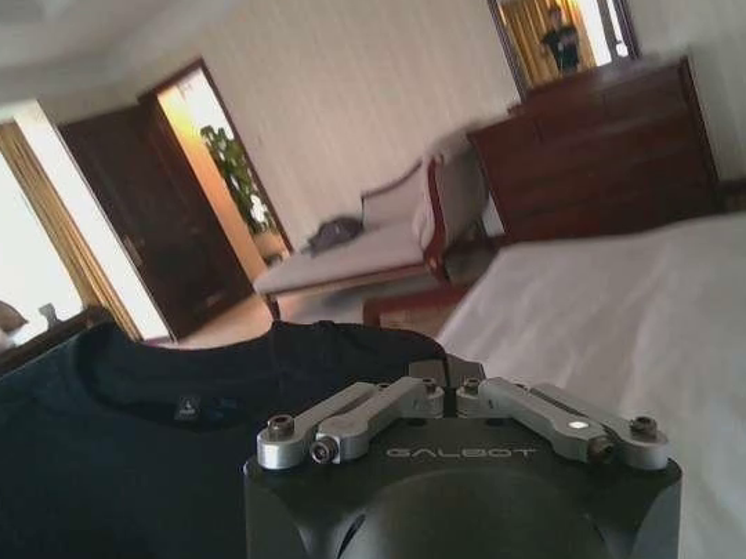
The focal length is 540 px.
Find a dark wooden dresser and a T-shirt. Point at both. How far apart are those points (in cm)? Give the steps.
Dark wooden dresser: at (603, 153), depth ~ 272.0 cm
T-shirt: at (565, 55), depth ~ 301.6 cm
Gap across the image ~ 61.0 cm
Depth gap = 301.6 - 272.0 = 29.6 cm
Total distance = sqrt(gap across the image**2 + depth gap**2) = sqrt(61.0**2 + 29.6**2) = 67.8 cm
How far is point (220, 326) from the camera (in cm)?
451.2
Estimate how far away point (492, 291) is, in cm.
138.4
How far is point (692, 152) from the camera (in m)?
2.532
